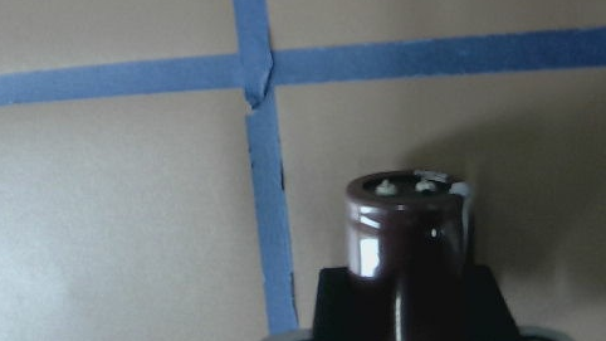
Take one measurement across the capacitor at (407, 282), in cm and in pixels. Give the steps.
Real size ≈ 2.7 cm
Edge pixels: (351, 282), (463, 282)
Size in the image = 463 − 351 = 112 px
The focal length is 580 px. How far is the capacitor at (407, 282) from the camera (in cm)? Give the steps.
Depth = focal length × real size / size in the image = 580 × 2.7 / 112 = 14.0 cm
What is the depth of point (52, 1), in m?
0.179
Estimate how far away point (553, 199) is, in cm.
15.0
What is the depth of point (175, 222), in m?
0.179
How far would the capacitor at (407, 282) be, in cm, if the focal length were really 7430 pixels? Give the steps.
Depth = focal length × real size / size in the image = 7430 × 2.7 / 112 = 179.1 cm
